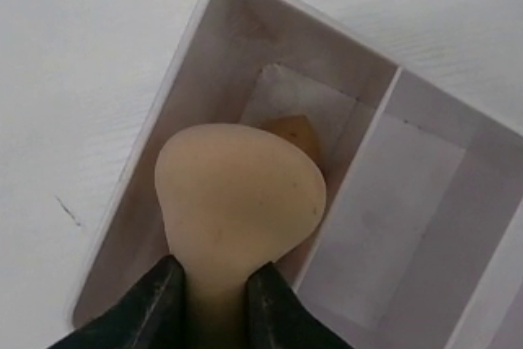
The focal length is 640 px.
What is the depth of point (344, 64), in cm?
19.4
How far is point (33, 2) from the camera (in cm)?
28.4
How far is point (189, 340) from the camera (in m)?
0.13
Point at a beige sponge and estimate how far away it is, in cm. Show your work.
Pixel: (237, 198)
Endpoints: (177, 258), (311, 234)
Span in the image = √((311 - 177)² + (258 - 234)²) = 136 px
Real span ≈ 2.9 cm
Depth = focal length · real span / span in the image = 640 · 2.9 / 136 = 13.6 cm
